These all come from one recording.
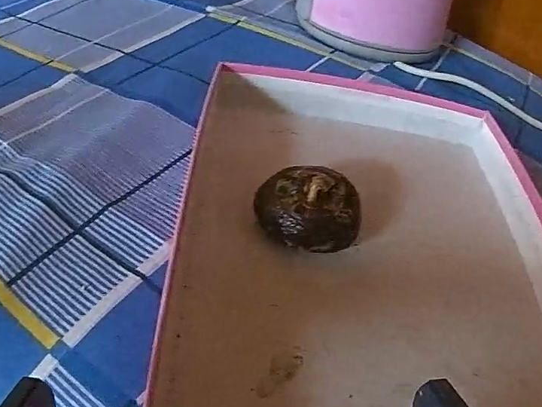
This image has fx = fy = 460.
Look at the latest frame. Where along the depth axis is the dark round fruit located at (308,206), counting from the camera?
It's roughly 195 mm from the lens.

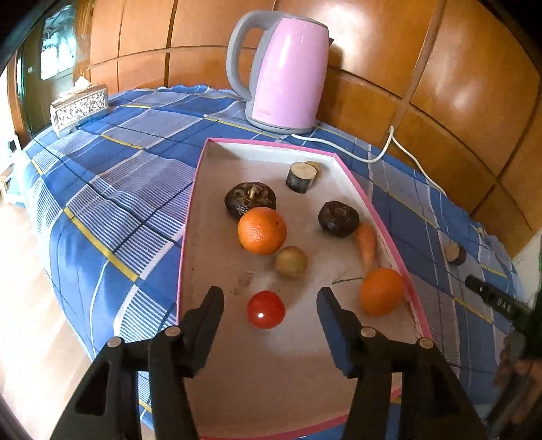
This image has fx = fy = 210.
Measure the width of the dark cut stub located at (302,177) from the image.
About 29 mm across.

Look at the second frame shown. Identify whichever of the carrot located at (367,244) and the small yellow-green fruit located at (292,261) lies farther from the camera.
The carrot, I'd say.

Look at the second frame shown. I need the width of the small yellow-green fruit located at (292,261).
I'd say 25 mm.

